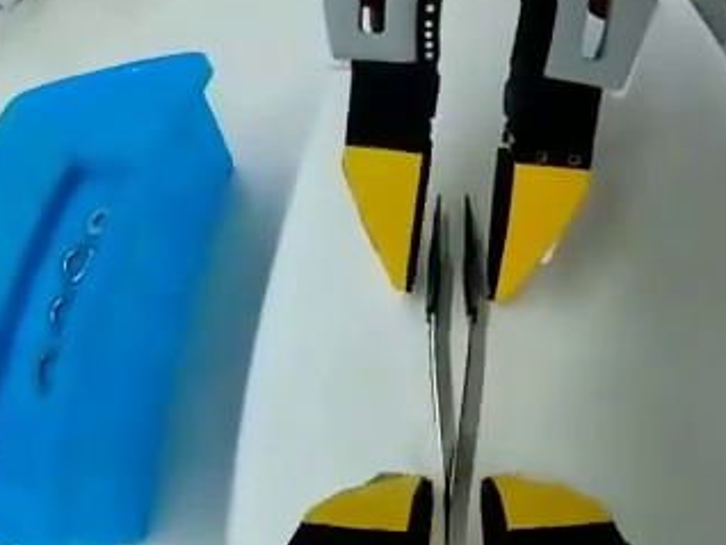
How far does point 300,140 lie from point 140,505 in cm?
15.3

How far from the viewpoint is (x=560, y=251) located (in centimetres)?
15.4

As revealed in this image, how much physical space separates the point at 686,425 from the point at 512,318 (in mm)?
66

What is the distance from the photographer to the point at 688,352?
0.128 m

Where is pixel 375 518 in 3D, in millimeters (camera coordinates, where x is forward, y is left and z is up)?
(87, -1, -49)

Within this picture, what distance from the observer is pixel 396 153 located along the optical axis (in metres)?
0.118

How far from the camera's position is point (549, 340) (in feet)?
0.458

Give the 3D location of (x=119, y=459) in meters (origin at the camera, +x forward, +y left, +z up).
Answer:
(0.119, 0.072, -0.053)

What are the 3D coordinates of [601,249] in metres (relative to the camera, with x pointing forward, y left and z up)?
(0.152, -0.082, 0.008)

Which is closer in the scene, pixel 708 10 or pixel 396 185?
pixel 396 185

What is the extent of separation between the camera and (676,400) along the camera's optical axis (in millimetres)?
122

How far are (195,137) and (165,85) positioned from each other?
0.031m

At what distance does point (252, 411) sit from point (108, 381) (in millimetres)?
46

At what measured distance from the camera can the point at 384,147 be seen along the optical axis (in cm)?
11.8

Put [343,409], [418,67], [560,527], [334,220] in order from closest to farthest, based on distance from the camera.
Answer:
1. [560,527]
2. [418,67]
3. [343,409]
4. [334,220]

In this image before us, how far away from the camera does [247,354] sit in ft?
0.504

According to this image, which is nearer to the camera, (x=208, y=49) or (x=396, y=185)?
(x=396, y=185)

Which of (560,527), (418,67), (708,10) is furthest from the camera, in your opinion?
(708,10)

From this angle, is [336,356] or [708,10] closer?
[336,356]

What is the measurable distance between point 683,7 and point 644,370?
0.252 m

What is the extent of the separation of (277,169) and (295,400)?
9.5cm

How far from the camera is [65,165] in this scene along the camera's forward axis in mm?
207

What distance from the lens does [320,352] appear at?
0.492 ft
